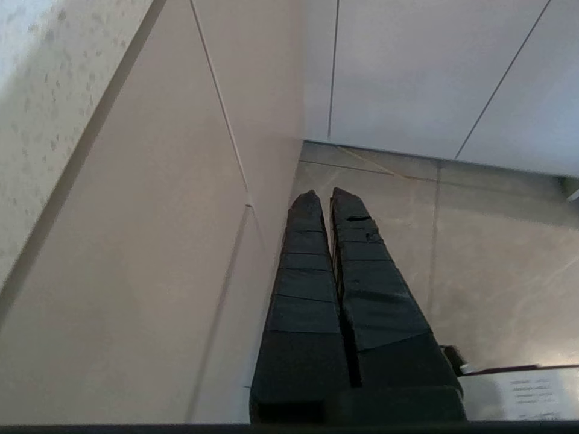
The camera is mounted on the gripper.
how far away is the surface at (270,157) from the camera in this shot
62.9 centimetres.

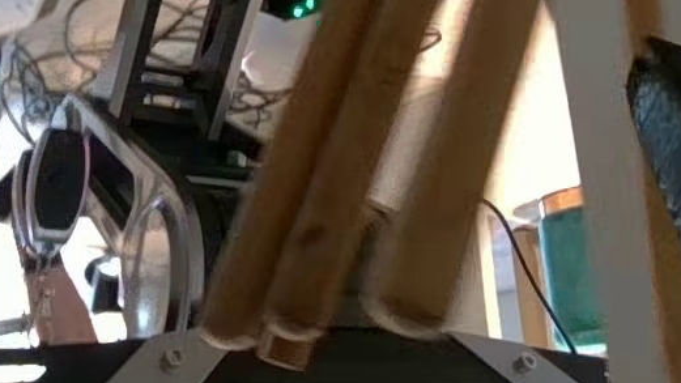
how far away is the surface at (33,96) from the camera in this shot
147.0 centimetres.

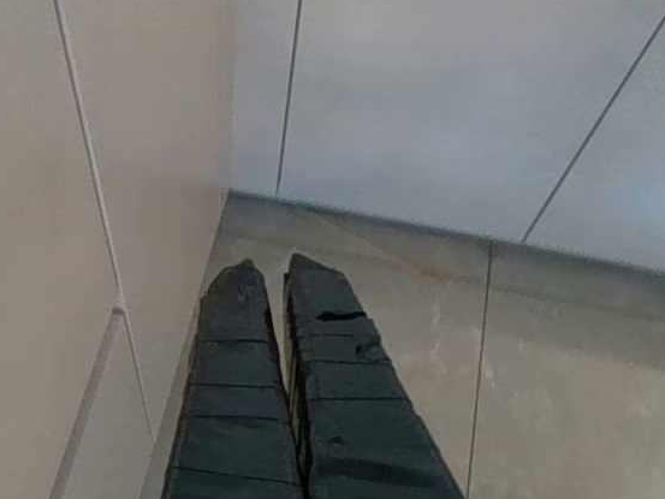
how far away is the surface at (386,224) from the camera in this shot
109.4 centimetres.

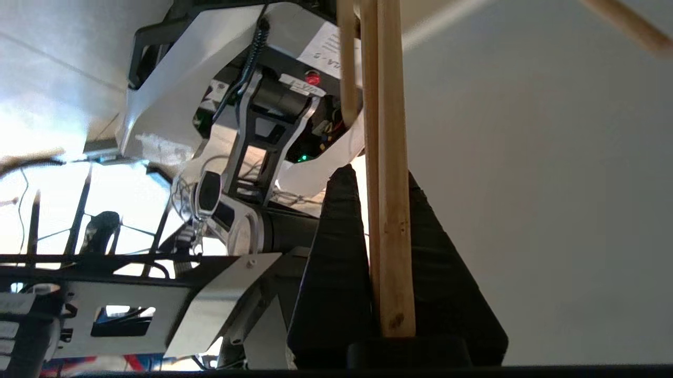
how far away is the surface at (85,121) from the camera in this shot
107.9 centimetres.

